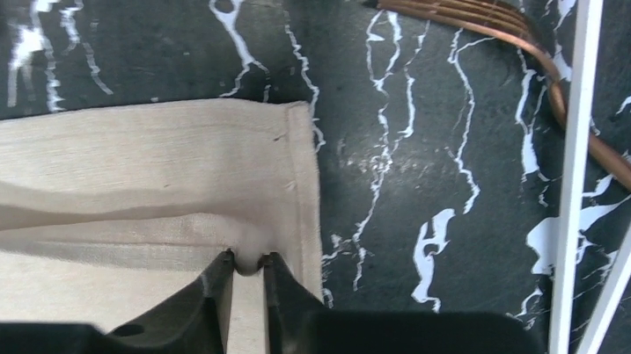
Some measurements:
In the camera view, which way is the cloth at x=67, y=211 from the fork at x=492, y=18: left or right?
left
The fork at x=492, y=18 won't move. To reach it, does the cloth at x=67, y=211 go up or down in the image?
up
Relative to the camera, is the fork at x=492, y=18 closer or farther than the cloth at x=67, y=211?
closer
